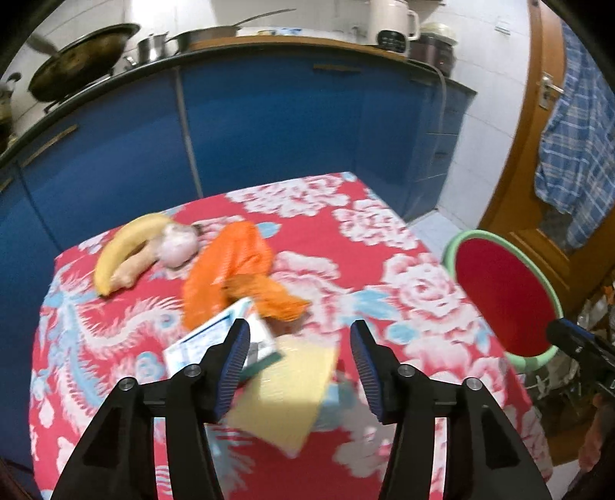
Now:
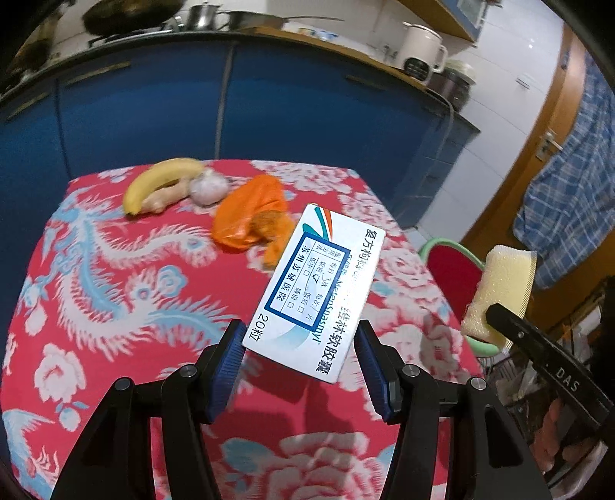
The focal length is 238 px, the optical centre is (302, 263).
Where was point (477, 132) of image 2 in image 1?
[474, 93]
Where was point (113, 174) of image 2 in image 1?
[91, 244]
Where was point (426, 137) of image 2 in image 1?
[423, 112]
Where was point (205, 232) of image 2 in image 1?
[178, 303]
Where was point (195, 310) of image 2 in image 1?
hidden
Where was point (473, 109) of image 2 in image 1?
[463, 70]
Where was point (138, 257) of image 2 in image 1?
[116, 344]
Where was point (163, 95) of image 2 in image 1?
[122, 146]
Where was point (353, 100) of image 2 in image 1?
[331, 91]
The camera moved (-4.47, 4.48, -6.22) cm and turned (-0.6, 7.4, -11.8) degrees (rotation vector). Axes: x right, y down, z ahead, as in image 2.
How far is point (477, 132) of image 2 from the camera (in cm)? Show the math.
Match in image 1: (474, 93)
Lens distortion: too large to triangulate
Depth ≈ 86.3 cm
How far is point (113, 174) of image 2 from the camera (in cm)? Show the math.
Match in image 1: (91, 244)
Lens distortion: too large to triangulate
Depth ≈ 29.4 cm
